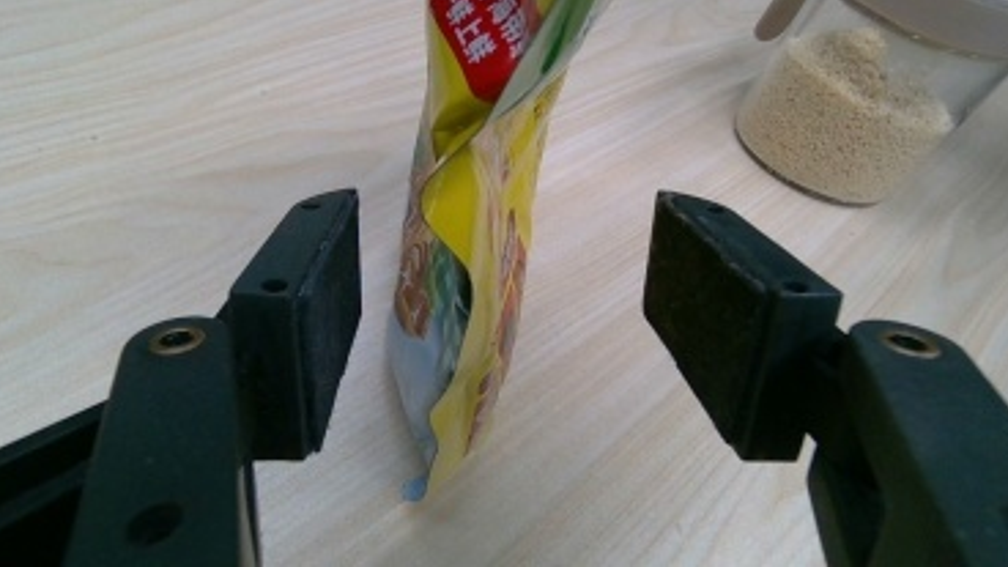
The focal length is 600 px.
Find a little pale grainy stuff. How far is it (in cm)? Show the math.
Position in the image: (842, 121)
Edge pixels: (778, 55), (900, 177)
Size in pixels = √((900 − 778)² + (177 − 55)²) = 173 px
Actual size ≈ 7.3 cm
Depth = focal length × actual size / size in pixels = 600 × 7.3 / 173 = 25.3 cm
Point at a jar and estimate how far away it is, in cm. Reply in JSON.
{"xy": [918, 23], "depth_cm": 21.2}
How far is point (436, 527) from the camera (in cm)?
14.2
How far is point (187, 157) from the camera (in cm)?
21.0
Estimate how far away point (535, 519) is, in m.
0.15
